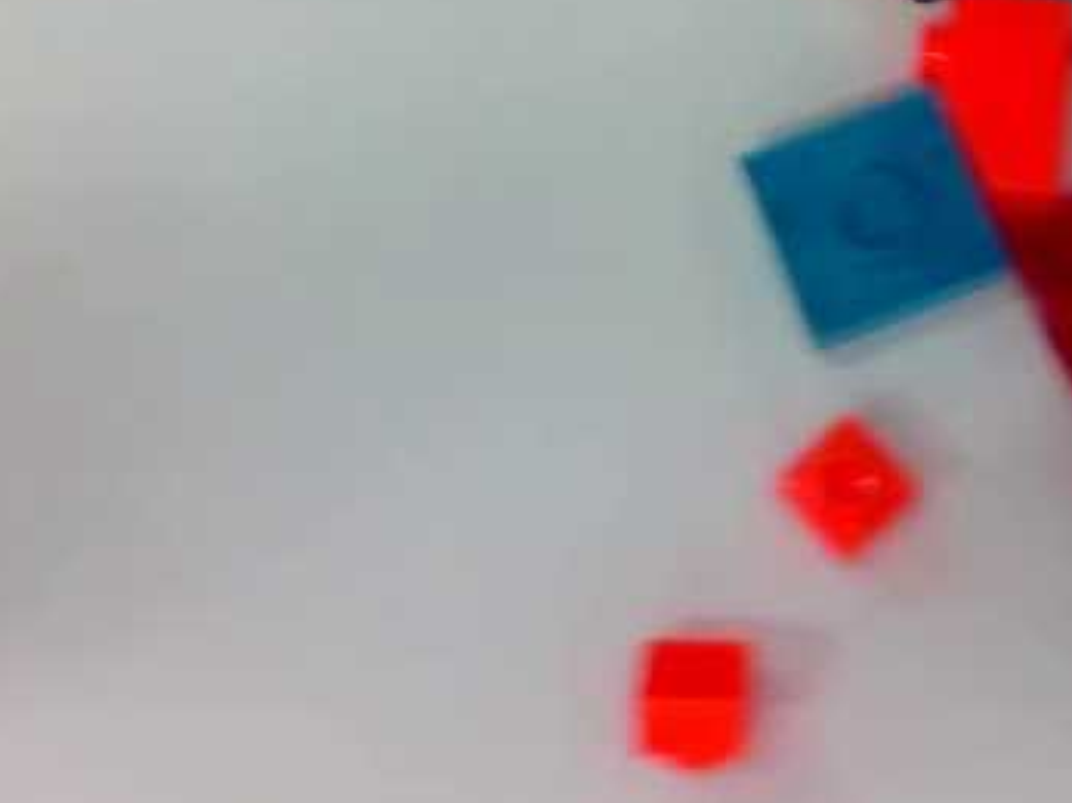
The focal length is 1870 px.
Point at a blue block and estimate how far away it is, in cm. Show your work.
Location: (869, 205)
Edge pixels: (839, 122), (915, 311)
Apparent span = √((915 − 839)² + (311 − 122)²) = 204 px
True span ≈ 3.1 cm
Depth = focal length × true span ÷ apparent span = 1870 × 3.1 ÷ 204 = 28.4 cm
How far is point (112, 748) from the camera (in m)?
0.272
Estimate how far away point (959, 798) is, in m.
0.261
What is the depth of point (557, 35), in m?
0.300
